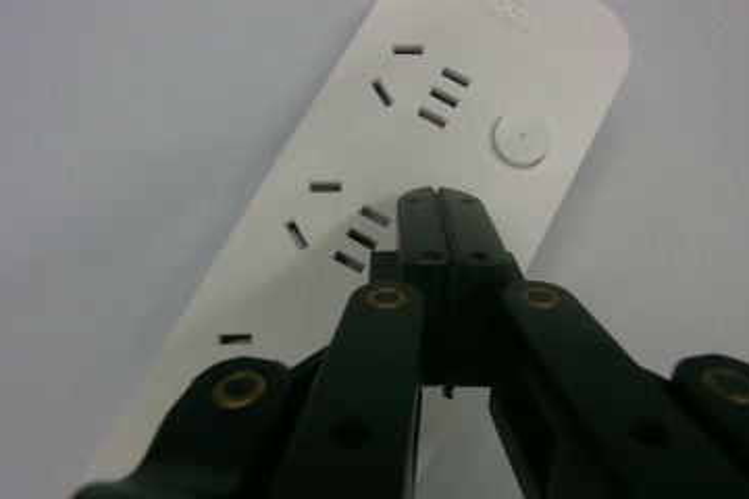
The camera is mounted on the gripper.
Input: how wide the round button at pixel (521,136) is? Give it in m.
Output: Approximately 0.014 m
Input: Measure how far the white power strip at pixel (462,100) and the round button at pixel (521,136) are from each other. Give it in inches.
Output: Approximately 0.7 in
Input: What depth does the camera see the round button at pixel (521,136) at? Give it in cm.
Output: Approximately 11.5 cm
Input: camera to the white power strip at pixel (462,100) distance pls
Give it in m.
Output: Approximately 0.117 m
